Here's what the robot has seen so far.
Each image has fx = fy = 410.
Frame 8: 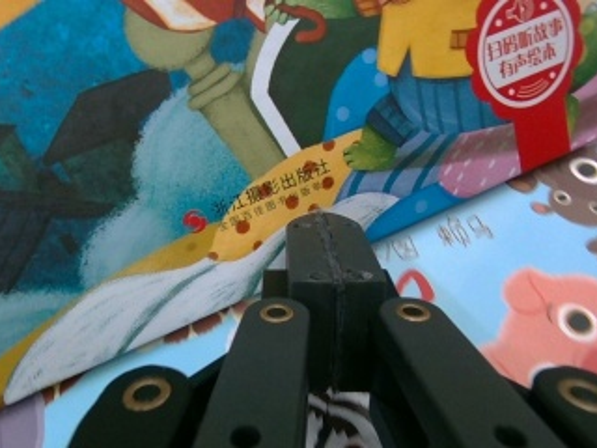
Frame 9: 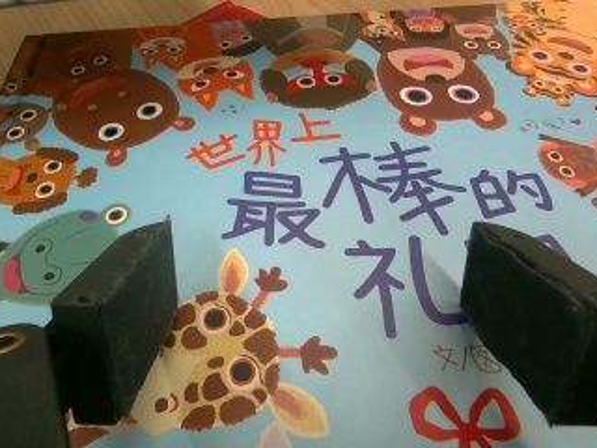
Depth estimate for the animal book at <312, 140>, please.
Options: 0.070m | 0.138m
0.138m
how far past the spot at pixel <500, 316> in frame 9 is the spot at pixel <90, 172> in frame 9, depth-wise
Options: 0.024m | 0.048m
0.048m
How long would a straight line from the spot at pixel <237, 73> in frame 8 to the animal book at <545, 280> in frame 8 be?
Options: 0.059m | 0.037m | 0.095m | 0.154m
0.095m
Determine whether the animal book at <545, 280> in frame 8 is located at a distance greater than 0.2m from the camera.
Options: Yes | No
No
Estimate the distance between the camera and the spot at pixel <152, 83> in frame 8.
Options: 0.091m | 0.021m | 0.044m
0.091m
